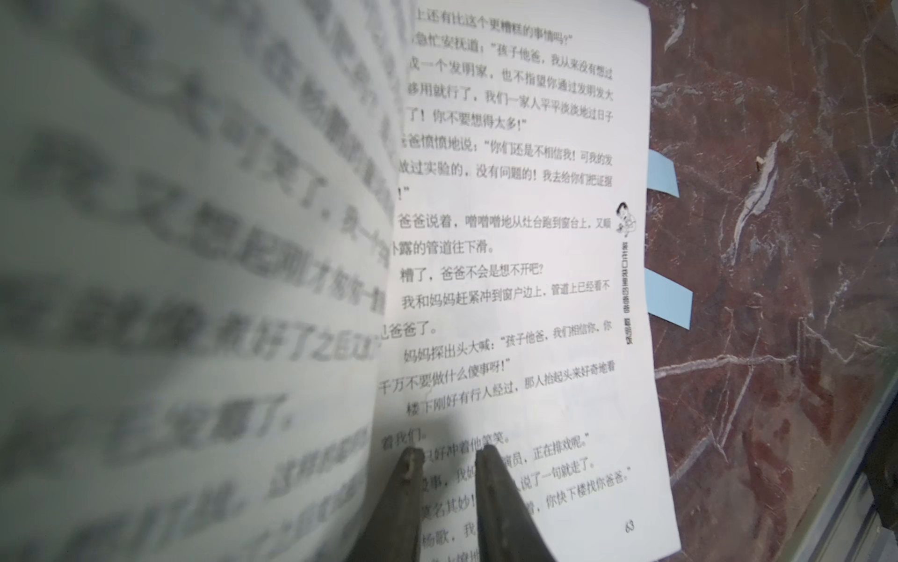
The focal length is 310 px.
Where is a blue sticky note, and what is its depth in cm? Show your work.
Pixel: (669, 297)
Edges: (659, 317), (674, 282)
Span in the image = √((674 - 659)² + (317 - 282)²) = 38 px
Physical span ≈ 2.1 cm
Distance = focal length · physical span / span in the image = 310 · 2.1 / 38 = 17.1 cm
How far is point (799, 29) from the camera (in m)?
0.248
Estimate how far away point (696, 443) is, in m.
0.163
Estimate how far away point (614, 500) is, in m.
0.127
